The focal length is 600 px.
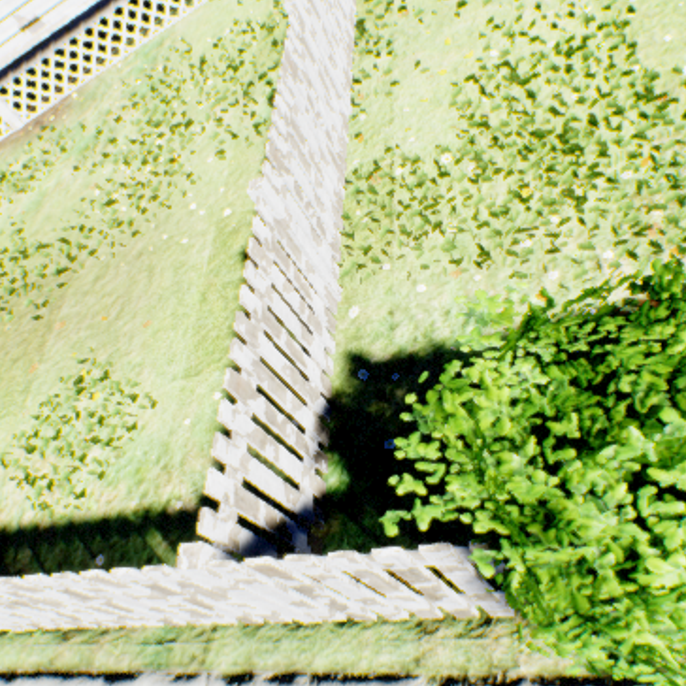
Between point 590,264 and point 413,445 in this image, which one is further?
point 590,264

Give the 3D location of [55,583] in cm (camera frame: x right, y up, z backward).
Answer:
(-149, -125, -308)

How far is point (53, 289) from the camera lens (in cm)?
710

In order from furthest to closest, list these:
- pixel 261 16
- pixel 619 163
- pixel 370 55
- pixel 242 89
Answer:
pixel 261 16 → pixel 242 89 → pixel 370 55 → pixel 619 163

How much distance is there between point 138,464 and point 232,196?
122 inches

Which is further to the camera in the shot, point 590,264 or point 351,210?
point 351,210

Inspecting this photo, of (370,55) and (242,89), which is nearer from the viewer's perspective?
(370,55)

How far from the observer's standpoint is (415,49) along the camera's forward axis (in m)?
6.64

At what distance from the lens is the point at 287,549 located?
3993 millimetres

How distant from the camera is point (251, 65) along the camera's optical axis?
8135 millimetres

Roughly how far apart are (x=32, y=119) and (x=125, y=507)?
872 centimetres

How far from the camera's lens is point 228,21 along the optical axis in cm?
926

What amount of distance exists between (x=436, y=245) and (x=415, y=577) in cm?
295

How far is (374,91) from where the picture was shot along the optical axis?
6.42 metres

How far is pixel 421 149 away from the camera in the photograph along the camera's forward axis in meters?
5.67

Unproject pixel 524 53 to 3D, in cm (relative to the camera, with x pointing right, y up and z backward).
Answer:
(172, 274, -580)

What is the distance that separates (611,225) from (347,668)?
3.34m

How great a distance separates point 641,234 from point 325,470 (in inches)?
105

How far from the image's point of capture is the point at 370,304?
16.0 ft

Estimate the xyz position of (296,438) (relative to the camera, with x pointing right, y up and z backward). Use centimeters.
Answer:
(-29, -60, -380)

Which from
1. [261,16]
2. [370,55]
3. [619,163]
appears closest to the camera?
[619,163]

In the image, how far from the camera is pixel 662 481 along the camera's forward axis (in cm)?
157

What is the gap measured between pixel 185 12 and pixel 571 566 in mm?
11107
